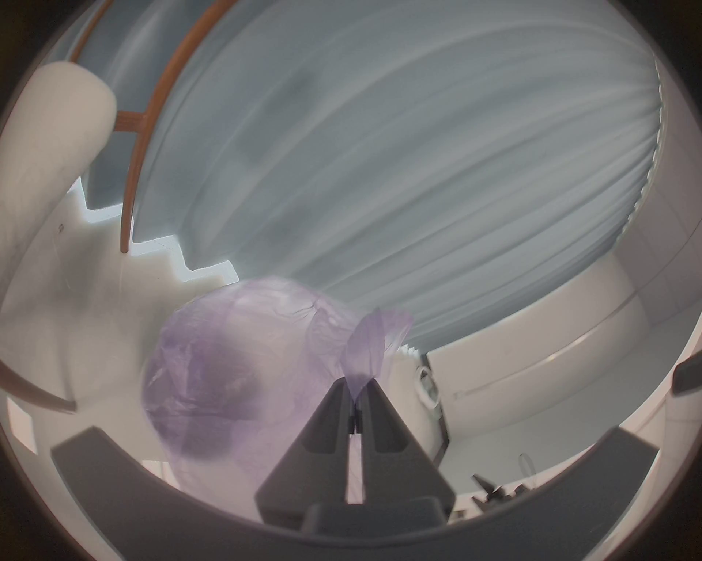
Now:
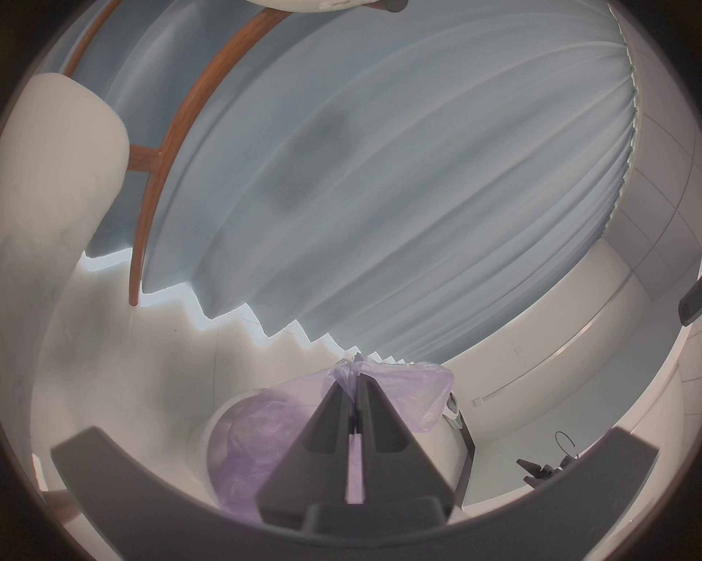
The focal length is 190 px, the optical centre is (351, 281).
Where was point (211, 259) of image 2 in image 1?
[194, 213]
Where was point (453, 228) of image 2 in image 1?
[439, 204]
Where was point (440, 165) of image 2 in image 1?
[421, 131]
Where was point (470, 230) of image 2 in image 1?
[457, 208]
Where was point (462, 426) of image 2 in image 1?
[440, 417]
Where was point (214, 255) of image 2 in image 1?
[196, 209]
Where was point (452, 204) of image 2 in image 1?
[432, 173]
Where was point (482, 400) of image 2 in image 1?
[464, 394]
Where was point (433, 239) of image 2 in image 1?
[416, 213]
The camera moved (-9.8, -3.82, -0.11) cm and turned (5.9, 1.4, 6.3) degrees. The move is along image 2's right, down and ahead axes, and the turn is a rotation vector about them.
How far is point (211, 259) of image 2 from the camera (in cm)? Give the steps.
Same point in image 1: (194, 213)
Lens distortion: too large to triangulate
Depth by eye: about 40.7 cm
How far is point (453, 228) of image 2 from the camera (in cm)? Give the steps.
Same point in image 1: (439, 204)
Lens distortion: too large to triangulate
Depth by eye: about 54.8 cm
